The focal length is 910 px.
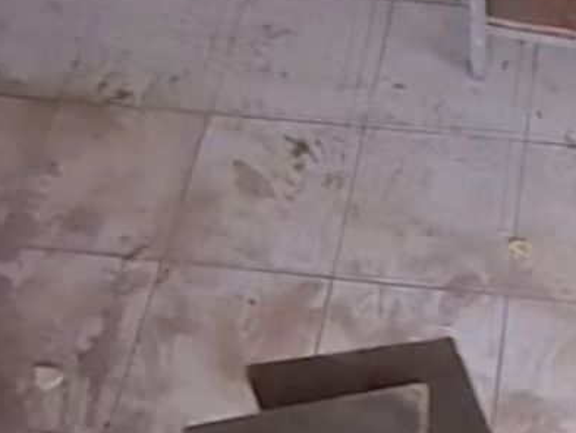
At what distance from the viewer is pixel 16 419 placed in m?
1.554

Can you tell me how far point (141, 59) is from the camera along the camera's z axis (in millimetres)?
1840

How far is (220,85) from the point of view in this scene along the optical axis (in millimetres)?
1769

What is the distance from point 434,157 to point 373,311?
0.298m

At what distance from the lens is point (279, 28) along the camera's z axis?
70.64 inches

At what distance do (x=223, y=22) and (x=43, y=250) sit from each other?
0.530 m

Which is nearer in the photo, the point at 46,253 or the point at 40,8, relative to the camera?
the point at 46,253

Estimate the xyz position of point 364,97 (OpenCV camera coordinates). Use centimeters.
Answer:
(14.1, -21.8, 168.2)

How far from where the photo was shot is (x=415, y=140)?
161.7 cm

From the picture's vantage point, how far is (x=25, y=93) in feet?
6.048

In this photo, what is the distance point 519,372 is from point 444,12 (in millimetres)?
721

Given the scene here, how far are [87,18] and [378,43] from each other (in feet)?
1.906

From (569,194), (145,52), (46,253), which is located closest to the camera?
(569,194)

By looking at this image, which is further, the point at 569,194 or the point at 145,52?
the point at 145,52

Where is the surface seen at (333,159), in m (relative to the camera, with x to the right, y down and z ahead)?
(0.084, -0.102, 1.641)

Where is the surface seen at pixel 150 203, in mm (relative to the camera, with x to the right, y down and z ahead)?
(-225, -27, 1673)

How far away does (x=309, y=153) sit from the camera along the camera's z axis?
1.655 metres

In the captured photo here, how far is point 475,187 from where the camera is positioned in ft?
5.107

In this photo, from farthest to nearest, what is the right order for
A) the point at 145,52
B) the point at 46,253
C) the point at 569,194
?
the point at 145,52 > the point at 46,253 > the point at 569,194

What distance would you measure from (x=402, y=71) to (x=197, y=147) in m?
0.392

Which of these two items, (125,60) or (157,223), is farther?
(125,60)

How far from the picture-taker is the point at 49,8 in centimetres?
193.2

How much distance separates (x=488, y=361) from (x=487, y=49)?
1.916 feet
